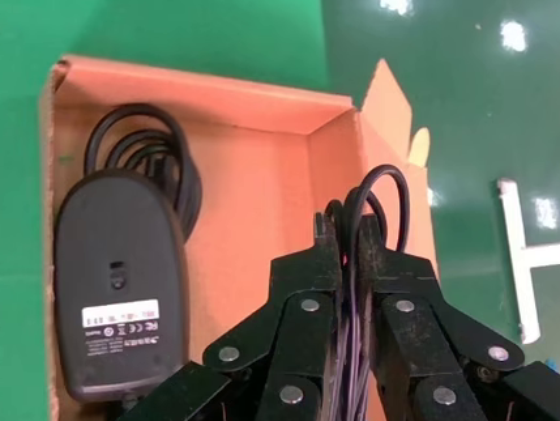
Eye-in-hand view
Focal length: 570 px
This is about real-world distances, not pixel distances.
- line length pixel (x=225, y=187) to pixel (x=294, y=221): 53 millimeters
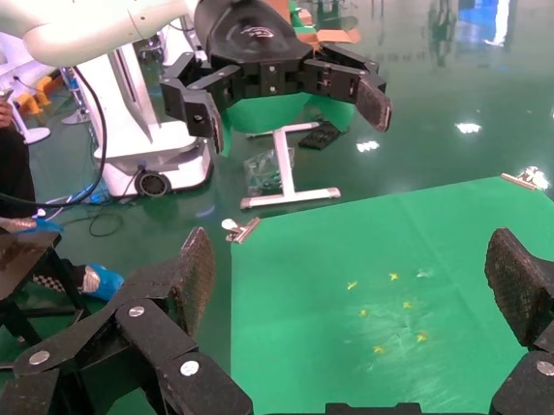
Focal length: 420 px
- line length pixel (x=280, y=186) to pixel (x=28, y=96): 2935 millimeters
